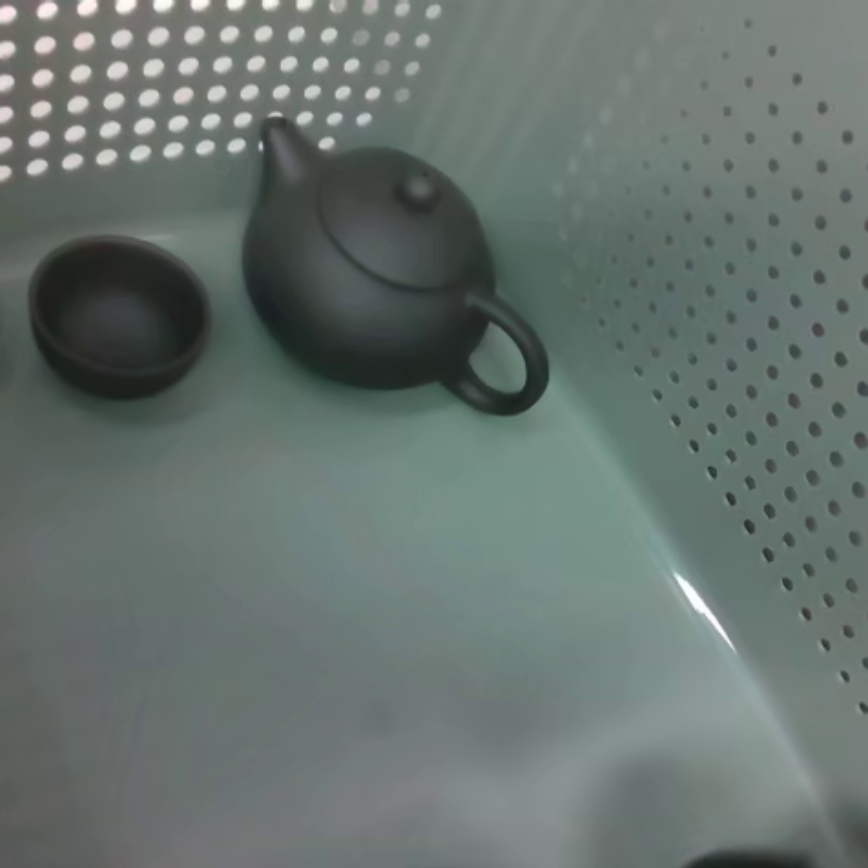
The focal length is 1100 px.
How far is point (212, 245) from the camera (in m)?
0.364
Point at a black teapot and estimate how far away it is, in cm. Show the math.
Pixel: (367, 256)
Edge pixels: (371, 387), (427, 164)
Span in the image = √((427 - 371)² + (387 - 164)²) = 230 px
True span ≈ 7.2 cm
Distance = focal length × true span / span in the image = 1100 × 7.2 / 230 = 34.4 cm
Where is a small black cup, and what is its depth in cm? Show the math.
Pixel: (121, 320)
Edge pixels: (31, 318), (208, 318)
Span in the image = 208 - 31 = 177 px
True span ≈ 5.0 cm
Distance = focal length × true span / span in the image = 1100 × 5.0 / 177 = 31.1 cm
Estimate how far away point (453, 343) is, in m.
0.347
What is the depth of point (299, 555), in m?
0.319
